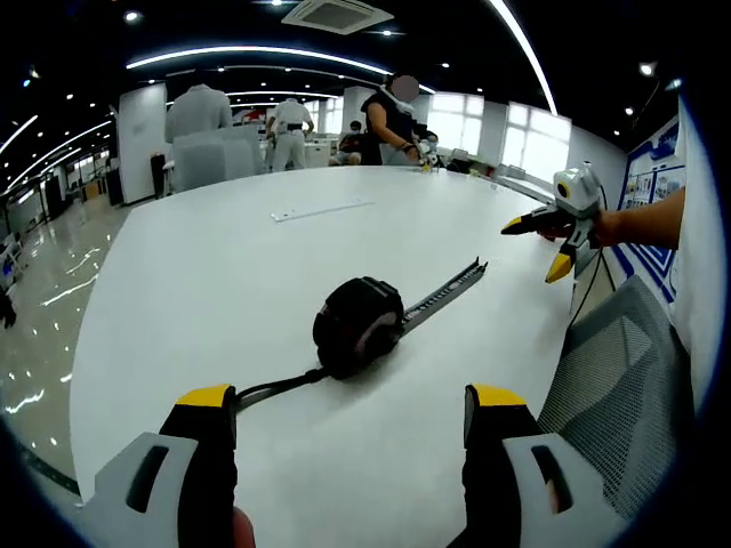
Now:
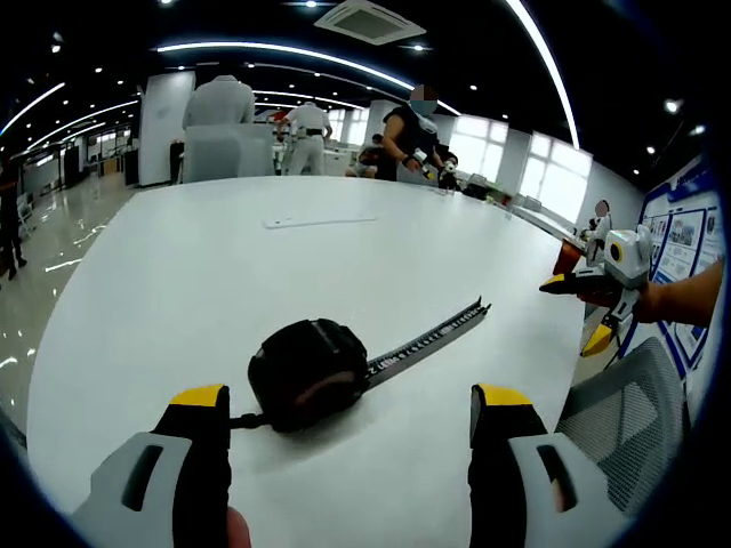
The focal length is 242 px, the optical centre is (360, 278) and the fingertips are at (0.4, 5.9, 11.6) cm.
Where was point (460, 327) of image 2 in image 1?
[465, 282]
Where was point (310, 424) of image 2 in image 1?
[363, 367]
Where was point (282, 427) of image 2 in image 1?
[340, 375]
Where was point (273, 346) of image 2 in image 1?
[334, 301]
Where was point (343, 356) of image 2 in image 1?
[389, 300]
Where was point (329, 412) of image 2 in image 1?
[376, 356]
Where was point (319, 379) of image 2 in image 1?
[373, 321]
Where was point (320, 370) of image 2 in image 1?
[374, 314]
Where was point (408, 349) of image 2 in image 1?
[426, 303]
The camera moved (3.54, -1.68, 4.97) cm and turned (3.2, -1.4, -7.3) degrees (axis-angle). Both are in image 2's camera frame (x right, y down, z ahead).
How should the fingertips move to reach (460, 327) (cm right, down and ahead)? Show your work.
In image 1: (465, 282)
Lens distortion: too large to triangulate
Depth ~ 29.5 cm
Right of the camera ~ 13.2 cm
Down from the camera ~ 6.5 cm
From the fingertips = (right, down, depth) - fingertips = (13.2, 6.5, 29.5) - (0.4, 5.9, 11.6) = (12.8, 0.6, 17.9) cm
Between the fingers? no
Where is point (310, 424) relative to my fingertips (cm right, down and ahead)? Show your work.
In image 1: (363, 367)
Lens distortion: too large to triangulate
Depth ~ 16.2 cm
Right of the camera ~ -4.0 cm
Down from the camera ~ 11.5 cm
From the fingertips = (right, down, depth) - fingertips = (-4.0, 11.5, 16.2) - (0.4, 5.9, 11.6) = (-4.4, 5.6, 4.6) cm
Between the fingers? no
